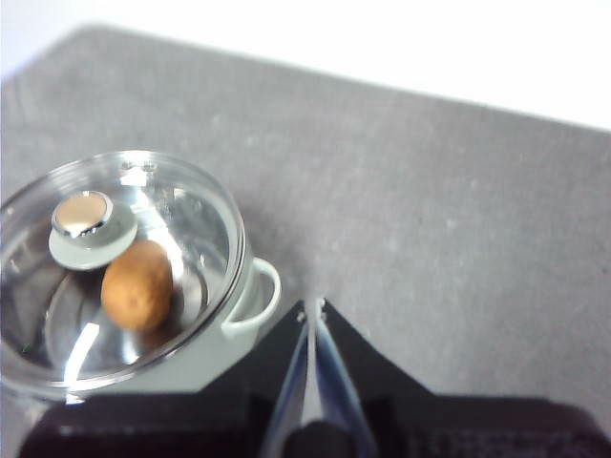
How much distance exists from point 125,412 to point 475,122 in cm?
73.6

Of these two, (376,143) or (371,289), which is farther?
(376,143)

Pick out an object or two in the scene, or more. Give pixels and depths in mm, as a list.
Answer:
- orange-brown potato (137, 284): 402 mm
- pot (244, 316): 376 mm
- knob (88, 228): 331 mm
- lid (182, 205): 457 mm

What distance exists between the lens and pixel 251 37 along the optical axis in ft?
2.69

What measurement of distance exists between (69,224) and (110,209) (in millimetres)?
31

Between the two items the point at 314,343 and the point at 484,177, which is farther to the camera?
the point at 484,177

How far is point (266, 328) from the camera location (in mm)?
483

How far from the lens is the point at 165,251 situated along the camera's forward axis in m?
0.46

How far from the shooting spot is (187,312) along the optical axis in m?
0.46

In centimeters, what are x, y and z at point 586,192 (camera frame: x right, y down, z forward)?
(38.0, -4.9, 60.1)

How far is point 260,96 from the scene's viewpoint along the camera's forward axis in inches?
29.95

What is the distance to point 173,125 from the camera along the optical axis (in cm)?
71.6

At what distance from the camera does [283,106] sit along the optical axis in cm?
74.3

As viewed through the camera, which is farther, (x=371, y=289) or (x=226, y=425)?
(x=371, y=289)

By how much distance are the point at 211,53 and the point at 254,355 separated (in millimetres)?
863

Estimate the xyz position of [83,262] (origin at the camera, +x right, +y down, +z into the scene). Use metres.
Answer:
(-0.181, 0.028, 0.341)

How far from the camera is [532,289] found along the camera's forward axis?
0.51 metres

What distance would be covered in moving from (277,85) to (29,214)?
0.49 m
